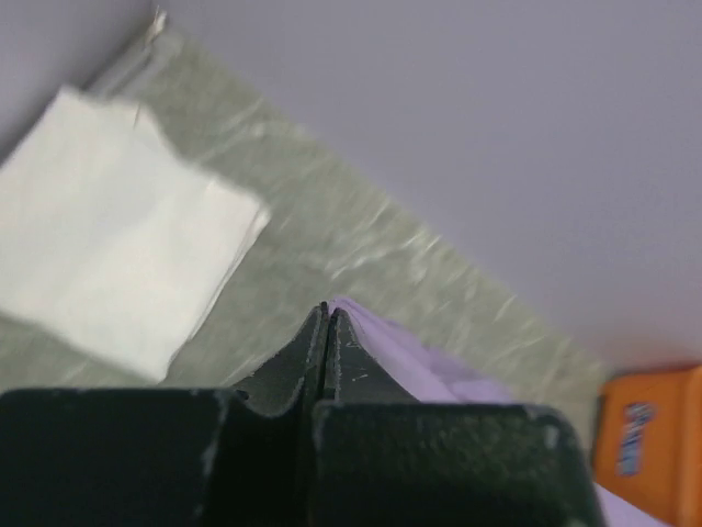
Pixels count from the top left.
How far is the point at (563, 343) from me, looking through this camera in cm? Answer in a sentence.
The camera sees the point at (563, 343) at a depth of 71.2 centimeters.
Taking depth into account, what's the distance between the point at (487, 59) and the point at (563, 343) in cm? Answer in a sentence.
As the crow flies, the point at (487, 59) to the point at (563, 343) is 49.2 centimeters.
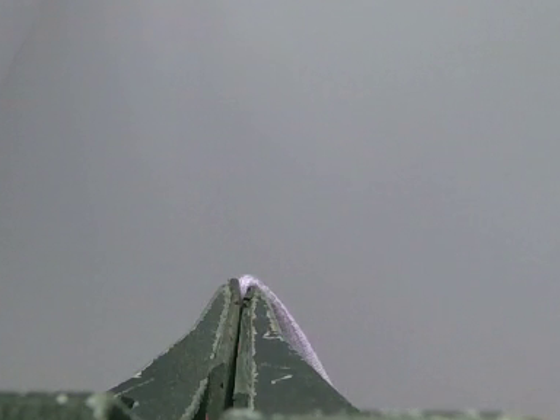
How far is the point at (165, 183) from me, looking through this camera in cm? Answer in a sentence.
The camera sees the point at (165, 183) at a depth of 72.9 centimeters.
Taking depth into account, what's the distance between the point at (18, 280) and the point at (362, 216) in cm? Answer in a sentence.
As the crow flies, the point at (18, 280) to the point at (362, 216) is 47.0 centimeters.
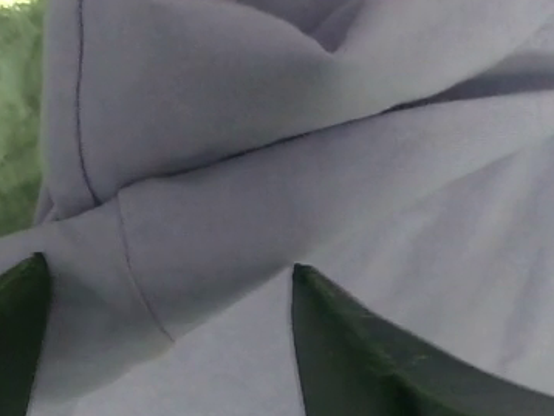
How far is the point at (23, 325) from me, looking through this camera in cm? Answer in a sentence.
The camera sees the point at (23, 325) at a depth of 12.2 centimeters.
Taking depth into account, what's the distance between the point at (427, 293) and the point at (141, 407) in cm? Answer in a sentence.
As the crow flies, the point at (427, 293) to the point at (141, 407) is 11.1 centimeters.
